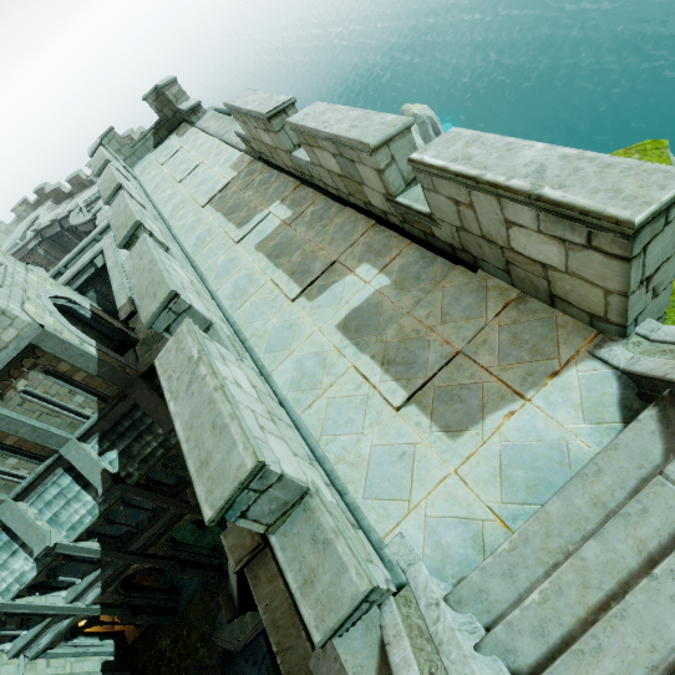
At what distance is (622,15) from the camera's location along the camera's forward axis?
5069 cm

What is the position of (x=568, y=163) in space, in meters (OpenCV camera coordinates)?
(1.77, -1.33, 3.07)

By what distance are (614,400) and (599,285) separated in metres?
0.95

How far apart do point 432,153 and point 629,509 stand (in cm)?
332

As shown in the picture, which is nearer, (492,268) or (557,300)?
(557,300)

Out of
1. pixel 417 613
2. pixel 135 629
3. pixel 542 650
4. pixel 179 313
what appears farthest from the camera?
pixel 135 629

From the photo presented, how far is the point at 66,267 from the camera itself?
2832 cm

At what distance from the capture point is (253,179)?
910 cm

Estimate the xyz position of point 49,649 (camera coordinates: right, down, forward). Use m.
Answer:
(-13.05, 14.12, 17.85)

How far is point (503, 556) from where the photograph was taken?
2.89 meters

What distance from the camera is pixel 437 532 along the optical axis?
334 cm

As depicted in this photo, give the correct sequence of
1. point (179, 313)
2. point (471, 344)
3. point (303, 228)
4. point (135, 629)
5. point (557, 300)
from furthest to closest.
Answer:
1. point (135, 629)
2. point (303, 228)
3. point (179, 313)
4. point (471, 344)
5. point (557, 300)

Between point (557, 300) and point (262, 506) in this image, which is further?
point (557, 300)

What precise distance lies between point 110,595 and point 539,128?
2205 inches

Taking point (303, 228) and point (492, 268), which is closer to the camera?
point (492, 268)

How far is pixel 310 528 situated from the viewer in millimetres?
3307

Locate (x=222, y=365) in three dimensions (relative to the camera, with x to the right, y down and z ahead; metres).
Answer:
(-1.18, 0.29, 4.08)

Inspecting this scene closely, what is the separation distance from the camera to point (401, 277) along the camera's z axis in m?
5.19

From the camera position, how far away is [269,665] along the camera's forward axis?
17.9 m

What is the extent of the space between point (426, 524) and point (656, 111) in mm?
56316

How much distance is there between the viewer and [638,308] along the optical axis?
3.21 m

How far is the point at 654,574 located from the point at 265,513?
257 centimetres

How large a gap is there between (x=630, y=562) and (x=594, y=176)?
255 cm
